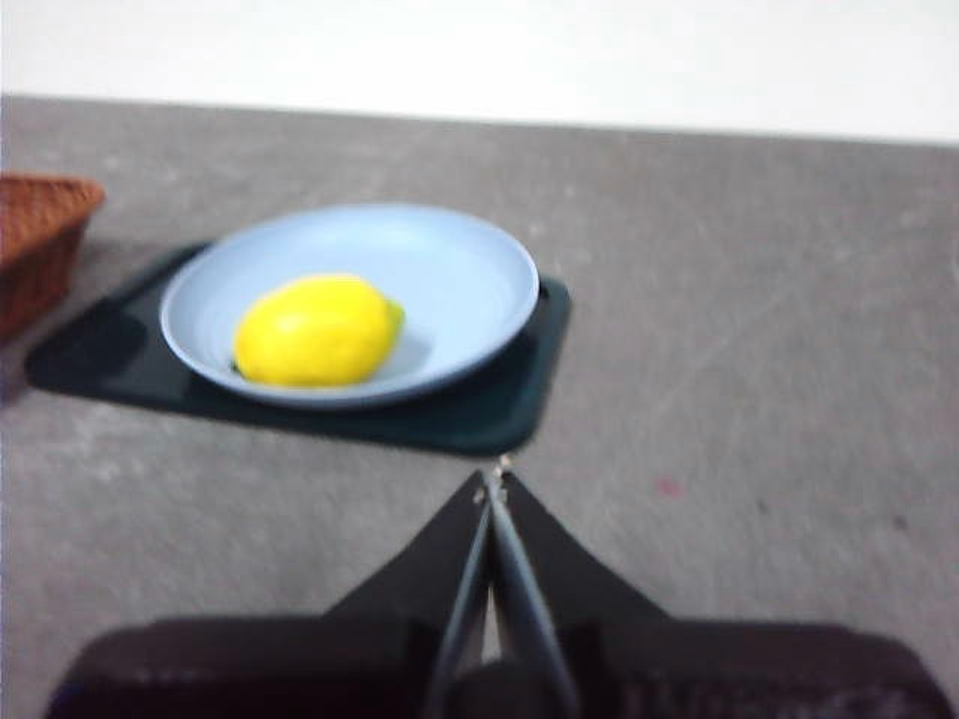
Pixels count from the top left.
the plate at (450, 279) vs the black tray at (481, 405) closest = black tray
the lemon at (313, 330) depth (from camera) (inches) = 11.7
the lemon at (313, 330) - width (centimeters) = 7.4
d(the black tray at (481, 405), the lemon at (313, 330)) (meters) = 0.086
